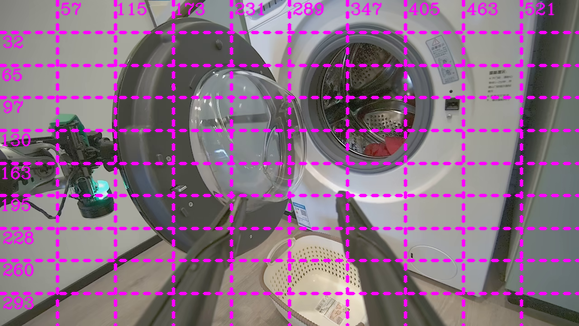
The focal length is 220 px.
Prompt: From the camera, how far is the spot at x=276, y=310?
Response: about 612 millimetres

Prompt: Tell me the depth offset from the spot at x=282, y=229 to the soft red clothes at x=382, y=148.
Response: about -256 millimetres

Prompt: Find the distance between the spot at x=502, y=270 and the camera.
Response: about 565 millimetres

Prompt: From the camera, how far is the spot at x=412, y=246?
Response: about 568 millimetres

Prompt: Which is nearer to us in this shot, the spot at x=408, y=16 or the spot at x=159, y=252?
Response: the spot at x=408, y=16

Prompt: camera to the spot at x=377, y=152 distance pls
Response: about 697 millimetres

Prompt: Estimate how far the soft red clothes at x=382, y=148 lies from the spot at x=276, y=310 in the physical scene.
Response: about 572 millimetres

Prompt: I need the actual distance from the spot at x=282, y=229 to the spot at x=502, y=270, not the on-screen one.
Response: about 715 millimetres

